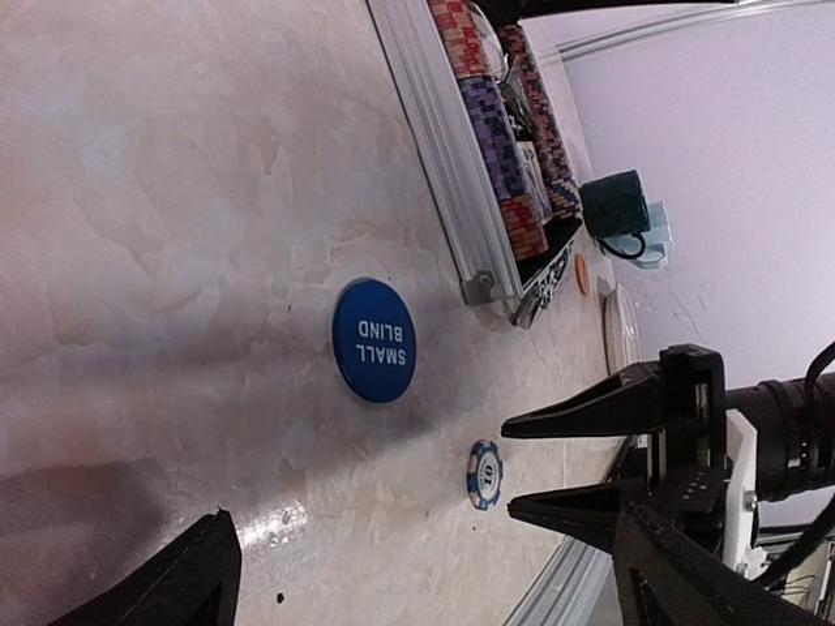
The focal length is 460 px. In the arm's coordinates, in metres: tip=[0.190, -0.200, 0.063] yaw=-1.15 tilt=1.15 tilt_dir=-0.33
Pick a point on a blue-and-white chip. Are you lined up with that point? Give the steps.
Blue-and-white chip: at (485, 470)
Where the gripper would land, going straight down: (262, 515)
Error right in the image ≈ 0.148 m
Error up in the image ≈ 0.006 m
Image right, in the arm's axes = (cos(yaw), sin(yaw)) = (cos(-1.15), sin(-1.15)) = (0.408, -0.913)
Image up, in the arm's axes = (-sin(yaw), cos(yaw)) = (0.913, 0.408)
Move = error right * image right + error up * image up = 0.148 * (0.408, -0.913) + 0.006 * (0.913, 0.408) = (0.066, -0.133) m
New position = tip + move = (0.190, -0.200) + (0.066, -0.133) = (0.256, -0.333) m
Distance to move = sqrt(0.066^2 + (-0.133)^2) = 0.148 m
Lined up (within 0.02 m)? 0.148 >= 0.02, so no
